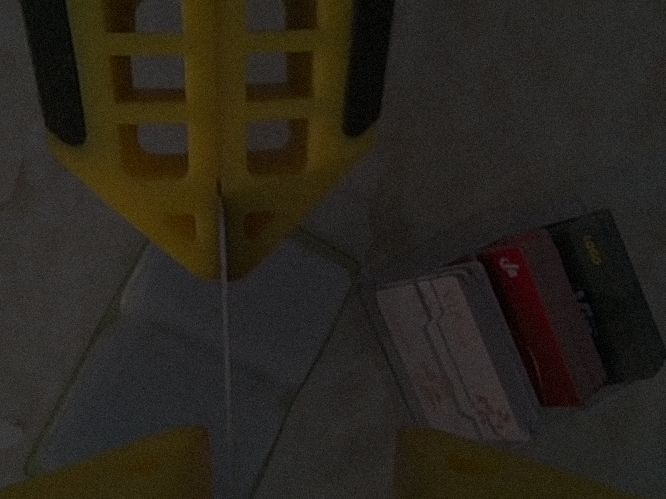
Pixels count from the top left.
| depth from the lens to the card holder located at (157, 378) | 34 centimetres |
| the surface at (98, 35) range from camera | 9 centimetres |
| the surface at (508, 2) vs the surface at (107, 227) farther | the surface at (508, 2) |
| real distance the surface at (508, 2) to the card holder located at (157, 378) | 30 centimetres |
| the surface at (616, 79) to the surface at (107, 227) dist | 34 centimetres |
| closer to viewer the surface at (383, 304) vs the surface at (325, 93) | the surface at (325, 93) |
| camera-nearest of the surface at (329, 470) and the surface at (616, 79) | the surface at (329, 470) |
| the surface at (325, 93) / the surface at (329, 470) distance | 31 centimetres |
